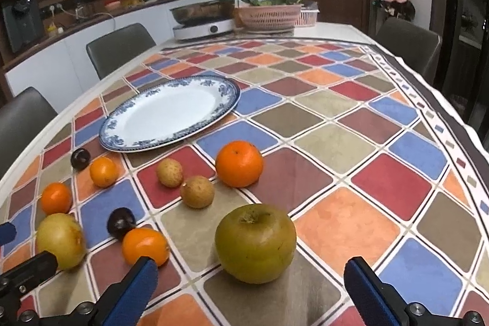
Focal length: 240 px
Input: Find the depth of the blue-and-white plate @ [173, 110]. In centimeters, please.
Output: 32.5 cm or so.
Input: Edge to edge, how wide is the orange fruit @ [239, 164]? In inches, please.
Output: 1.5 in, roughly.
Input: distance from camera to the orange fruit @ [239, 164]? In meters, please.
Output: Maybe 0.187 m.
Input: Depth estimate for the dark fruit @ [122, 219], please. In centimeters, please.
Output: 16.9 cm from the camera.
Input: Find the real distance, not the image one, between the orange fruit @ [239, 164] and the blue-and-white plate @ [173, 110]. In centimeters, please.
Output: I'd say 19.9 cm.
